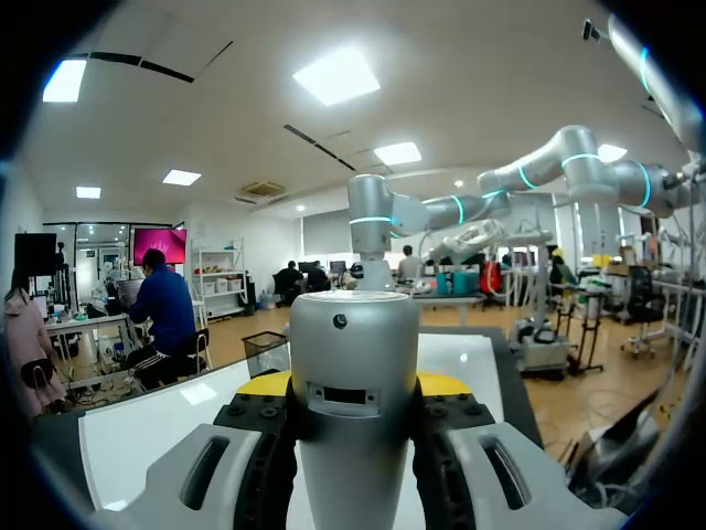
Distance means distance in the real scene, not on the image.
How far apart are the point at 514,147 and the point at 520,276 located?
7.746ft

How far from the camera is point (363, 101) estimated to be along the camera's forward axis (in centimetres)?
190.1

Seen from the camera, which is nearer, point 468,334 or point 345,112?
point 468,334

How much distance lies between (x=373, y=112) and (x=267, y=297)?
15.268ft

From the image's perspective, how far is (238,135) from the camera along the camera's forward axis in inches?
85.67

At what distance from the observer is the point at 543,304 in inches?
65.68

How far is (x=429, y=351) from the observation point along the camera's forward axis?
58.2 centimetres

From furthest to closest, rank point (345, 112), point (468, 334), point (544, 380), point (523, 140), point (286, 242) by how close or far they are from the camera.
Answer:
point (286, 242)
point (523, 140)
point (345, 112)
point (544, 380)
point (468, 334)

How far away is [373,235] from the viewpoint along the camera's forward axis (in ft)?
1.73

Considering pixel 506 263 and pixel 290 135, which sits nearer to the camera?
pixel 290 135

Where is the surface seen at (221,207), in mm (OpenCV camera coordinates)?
(-3115, -1500, 4486)

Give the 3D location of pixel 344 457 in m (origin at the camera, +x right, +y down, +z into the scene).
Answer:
(-0.005, 0.070, 0.069)

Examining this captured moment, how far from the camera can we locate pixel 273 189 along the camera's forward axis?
167.71 inches

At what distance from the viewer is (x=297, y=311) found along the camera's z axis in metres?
0.08

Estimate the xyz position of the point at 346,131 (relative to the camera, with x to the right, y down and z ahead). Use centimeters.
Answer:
(-14.5, -174.3, 250.6)

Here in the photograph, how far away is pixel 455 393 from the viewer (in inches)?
3.03

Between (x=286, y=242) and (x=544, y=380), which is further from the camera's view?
(x=286, y=242)

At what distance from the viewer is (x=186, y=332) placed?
47.37 inches

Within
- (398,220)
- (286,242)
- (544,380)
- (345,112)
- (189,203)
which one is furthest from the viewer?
(286,242)

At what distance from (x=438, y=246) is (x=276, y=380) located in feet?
5.75

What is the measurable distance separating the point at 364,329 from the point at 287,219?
6.45 meters

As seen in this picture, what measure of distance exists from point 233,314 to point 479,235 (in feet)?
16.62

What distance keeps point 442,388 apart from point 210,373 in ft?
1.83
